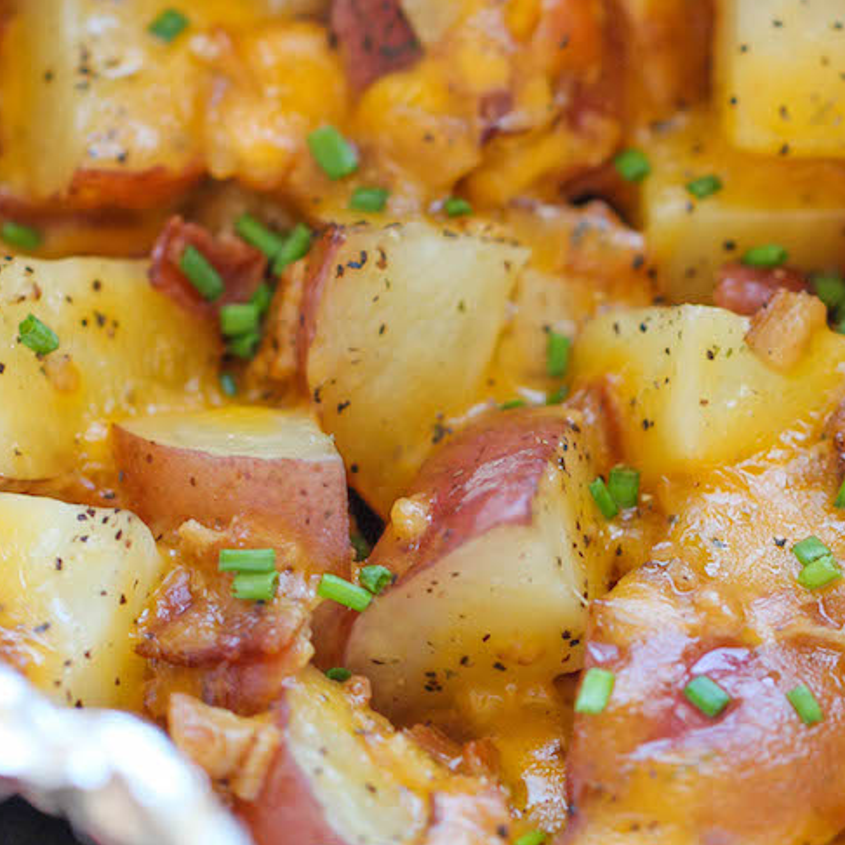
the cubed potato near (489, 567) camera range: 25 centimeters
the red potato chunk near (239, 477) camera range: 26 centimeters
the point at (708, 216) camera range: 28 centimeters
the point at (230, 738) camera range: 24 centimeters
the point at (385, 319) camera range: 27 centimeters
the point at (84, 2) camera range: 29 centimeters
